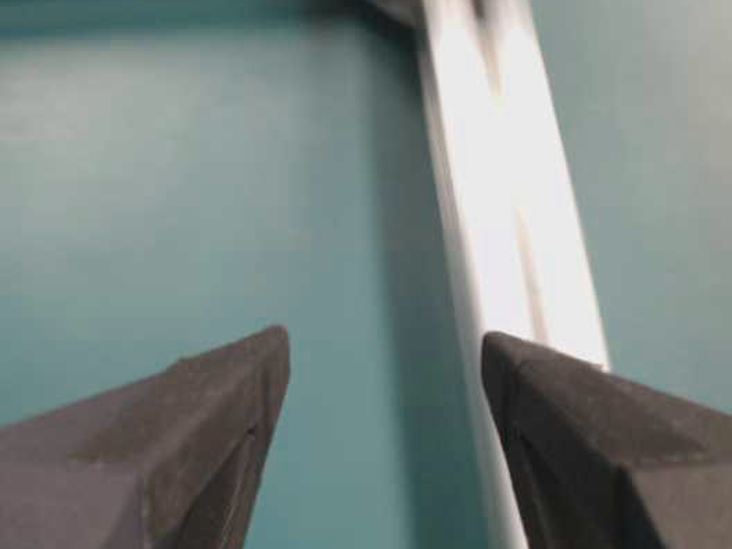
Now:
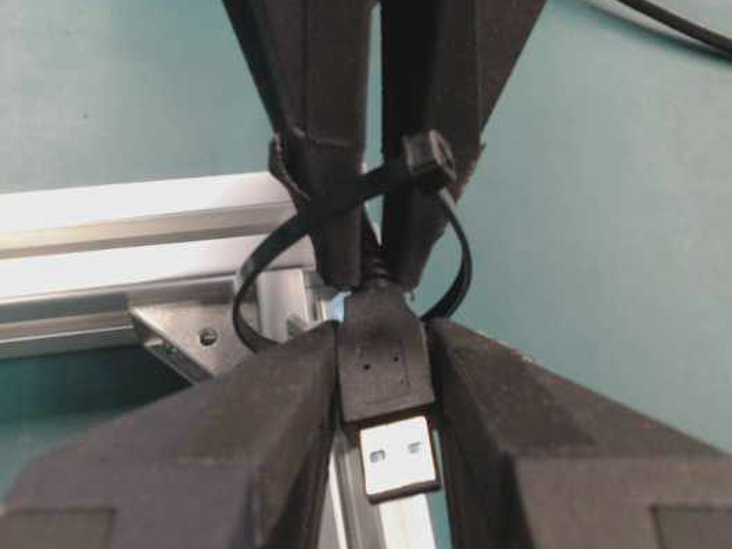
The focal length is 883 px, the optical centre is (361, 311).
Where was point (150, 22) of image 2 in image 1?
out of view
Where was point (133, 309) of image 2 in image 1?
out of view
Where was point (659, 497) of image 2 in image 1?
on the gripper
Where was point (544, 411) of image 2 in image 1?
on the gripper
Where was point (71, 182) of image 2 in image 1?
out of view
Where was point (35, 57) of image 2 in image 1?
out of view
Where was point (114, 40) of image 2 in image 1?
out of view
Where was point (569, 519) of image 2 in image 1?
on the gripper
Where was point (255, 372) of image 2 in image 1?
on the gripper
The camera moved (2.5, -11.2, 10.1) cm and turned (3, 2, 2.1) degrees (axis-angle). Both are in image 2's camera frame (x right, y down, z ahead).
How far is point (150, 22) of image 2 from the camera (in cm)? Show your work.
In image 1: out of view, so can't triangulate
Estimated depth: about 27.8 cm
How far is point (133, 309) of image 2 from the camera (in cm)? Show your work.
In image 1: out of view, so can't triangulate
Estimated depth: about 20.3 cm
